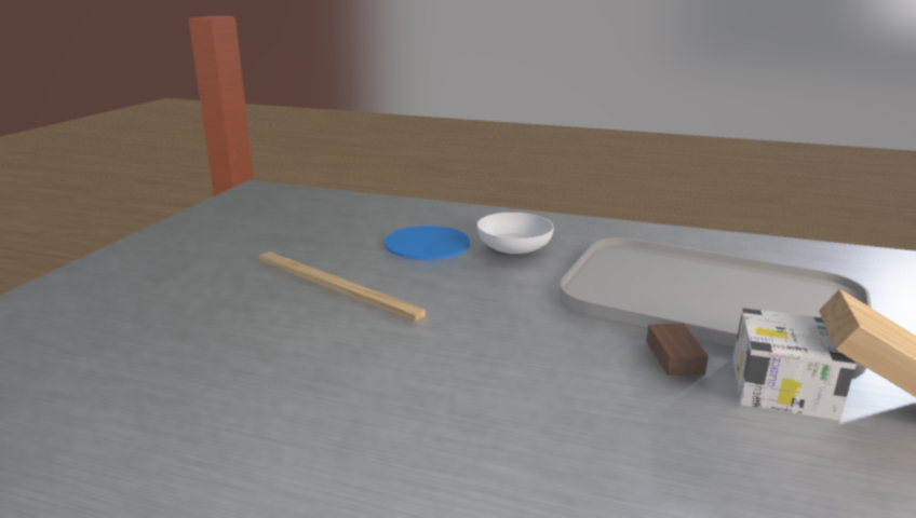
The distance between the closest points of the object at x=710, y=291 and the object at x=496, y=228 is 0.042 m.
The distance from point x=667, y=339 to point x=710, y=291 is 0.142 m.
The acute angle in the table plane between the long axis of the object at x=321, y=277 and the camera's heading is 53 degrees.
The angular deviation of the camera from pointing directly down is 67 degrees.
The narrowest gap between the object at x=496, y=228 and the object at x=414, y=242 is 0.015 m.
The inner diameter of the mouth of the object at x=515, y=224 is 0.084 m.
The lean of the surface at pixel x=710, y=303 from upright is 90 degrees.
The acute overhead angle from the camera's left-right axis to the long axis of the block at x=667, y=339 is 87 degrees.
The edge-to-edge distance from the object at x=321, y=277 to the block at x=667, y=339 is 0.195 m.
